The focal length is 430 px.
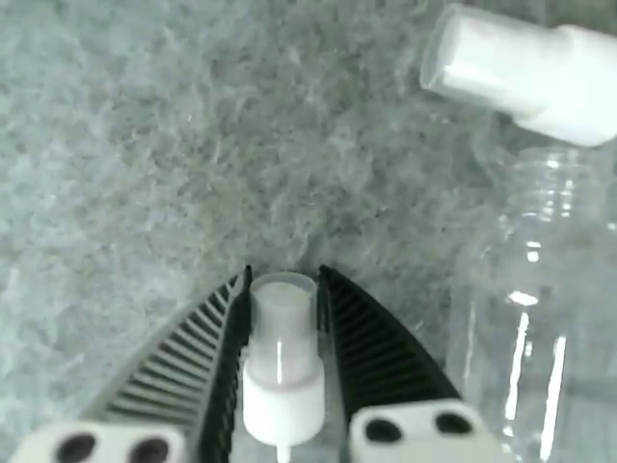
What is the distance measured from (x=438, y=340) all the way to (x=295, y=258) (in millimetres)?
49

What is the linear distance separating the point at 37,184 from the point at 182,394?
0.07 m

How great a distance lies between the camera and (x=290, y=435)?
4.83 inches

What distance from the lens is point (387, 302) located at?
0.406 feet

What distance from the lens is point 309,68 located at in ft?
0.34

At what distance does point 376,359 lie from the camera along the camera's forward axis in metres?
0.09

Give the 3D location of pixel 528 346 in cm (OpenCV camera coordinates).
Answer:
(6.5, 3.3, 12.9)

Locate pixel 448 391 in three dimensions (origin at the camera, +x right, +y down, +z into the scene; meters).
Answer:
(0.028, 0.030, 0.085)

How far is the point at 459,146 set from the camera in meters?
0.11

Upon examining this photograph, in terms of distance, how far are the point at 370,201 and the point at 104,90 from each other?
0.07 meters

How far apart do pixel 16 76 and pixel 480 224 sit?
0.402ft

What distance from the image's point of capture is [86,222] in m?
0.12

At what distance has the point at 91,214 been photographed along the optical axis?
0.12 m

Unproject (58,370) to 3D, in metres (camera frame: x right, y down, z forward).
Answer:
(-0.074, 0.040, 0.129)

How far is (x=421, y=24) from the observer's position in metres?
0.10

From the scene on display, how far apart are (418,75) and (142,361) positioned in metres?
0.09

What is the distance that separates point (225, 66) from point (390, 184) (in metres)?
0.05

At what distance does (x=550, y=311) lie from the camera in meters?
0.12
